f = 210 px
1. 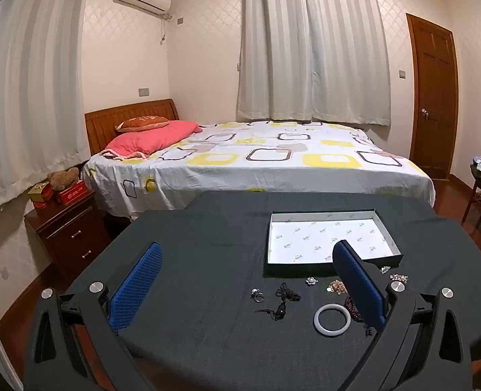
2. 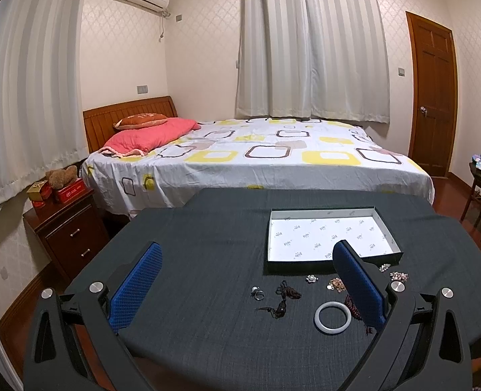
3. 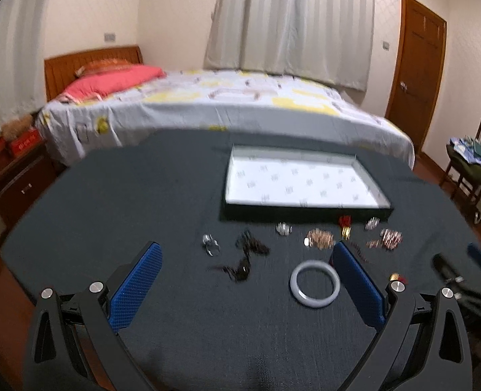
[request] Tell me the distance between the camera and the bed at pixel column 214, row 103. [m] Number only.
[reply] 0.706
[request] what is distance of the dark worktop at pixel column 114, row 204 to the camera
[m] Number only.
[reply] 0.348
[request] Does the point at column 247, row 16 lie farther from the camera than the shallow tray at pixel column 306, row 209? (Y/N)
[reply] Y
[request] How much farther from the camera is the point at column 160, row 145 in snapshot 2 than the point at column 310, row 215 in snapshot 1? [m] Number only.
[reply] 0.783
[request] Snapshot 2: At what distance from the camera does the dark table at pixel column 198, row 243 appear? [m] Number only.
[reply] 0.531
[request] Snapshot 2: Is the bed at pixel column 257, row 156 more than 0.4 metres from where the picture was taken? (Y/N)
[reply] Y
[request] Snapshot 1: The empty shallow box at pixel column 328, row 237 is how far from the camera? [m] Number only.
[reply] 0.509
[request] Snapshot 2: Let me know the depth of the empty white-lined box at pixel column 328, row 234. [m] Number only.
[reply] 0.511
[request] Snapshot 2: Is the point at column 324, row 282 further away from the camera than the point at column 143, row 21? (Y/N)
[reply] N
